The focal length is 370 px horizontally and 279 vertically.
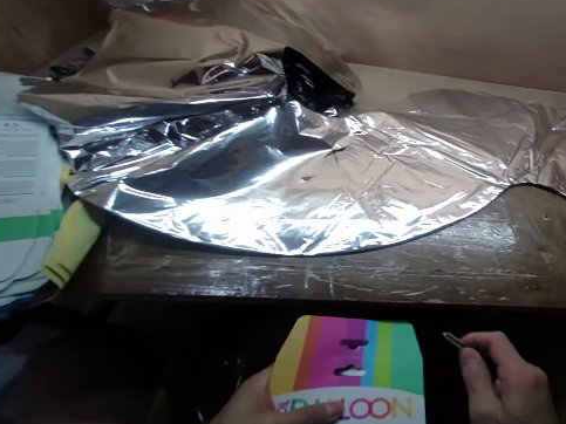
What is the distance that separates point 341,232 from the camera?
43.2 cm

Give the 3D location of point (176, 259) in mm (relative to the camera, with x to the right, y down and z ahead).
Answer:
(-97, 61, 436)

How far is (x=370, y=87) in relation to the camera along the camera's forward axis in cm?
63.1

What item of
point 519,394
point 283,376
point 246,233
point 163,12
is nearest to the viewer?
point 519,394

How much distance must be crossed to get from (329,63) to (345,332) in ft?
1.916

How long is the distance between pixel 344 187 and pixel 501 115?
350mm

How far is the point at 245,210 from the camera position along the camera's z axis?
46.5cm

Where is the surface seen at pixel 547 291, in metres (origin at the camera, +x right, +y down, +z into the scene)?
(0.288, 0.124, 0.352)

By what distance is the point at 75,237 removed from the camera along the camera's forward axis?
0.425 m

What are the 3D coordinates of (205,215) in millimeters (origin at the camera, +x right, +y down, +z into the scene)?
(-77, 4, 465)

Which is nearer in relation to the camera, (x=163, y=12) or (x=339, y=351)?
(x=339, y=351)

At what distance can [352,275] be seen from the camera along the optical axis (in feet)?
1.308

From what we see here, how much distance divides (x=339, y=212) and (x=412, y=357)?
8.76 inches

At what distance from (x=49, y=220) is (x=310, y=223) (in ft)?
0.758

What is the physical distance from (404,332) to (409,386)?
64 mm

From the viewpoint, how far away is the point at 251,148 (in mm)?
489

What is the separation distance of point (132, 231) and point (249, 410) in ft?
0.835

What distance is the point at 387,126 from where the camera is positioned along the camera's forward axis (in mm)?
542

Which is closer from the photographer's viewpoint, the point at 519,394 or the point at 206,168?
the point at 519,394

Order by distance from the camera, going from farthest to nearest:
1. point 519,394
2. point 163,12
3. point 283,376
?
point 163,12 → point 283,376 → point 519,394

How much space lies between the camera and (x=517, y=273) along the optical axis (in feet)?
1.212

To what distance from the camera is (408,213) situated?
17.19 inches

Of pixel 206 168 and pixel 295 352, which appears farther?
pixel 206 168
